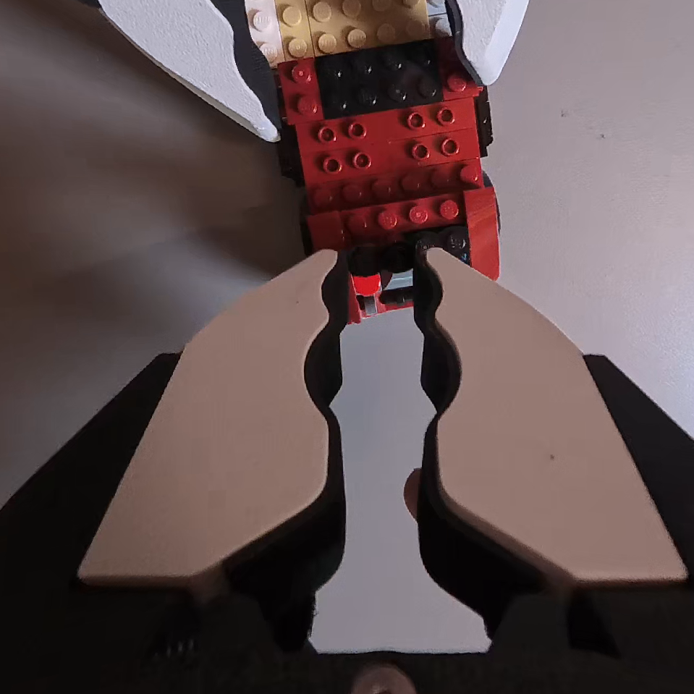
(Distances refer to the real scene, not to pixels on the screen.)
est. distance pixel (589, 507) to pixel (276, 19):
0.14 meters
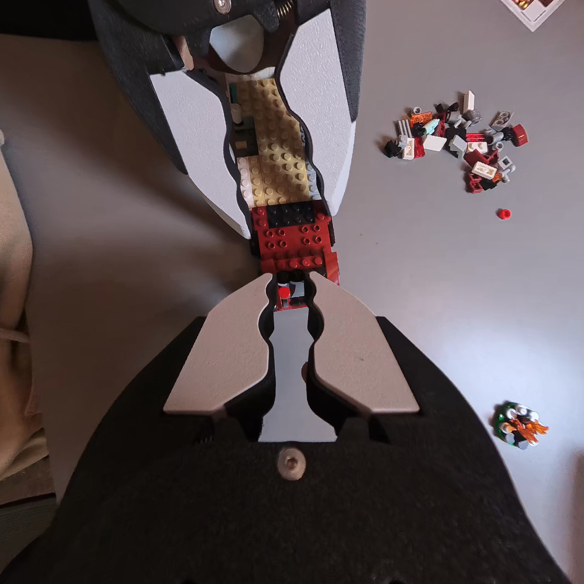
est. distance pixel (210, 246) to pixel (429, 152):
0.19 meters
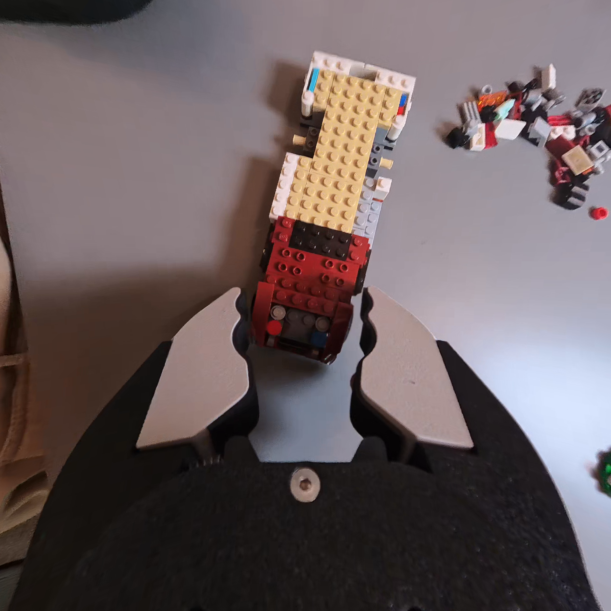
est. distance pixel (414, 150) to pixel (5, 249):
0.27 meters
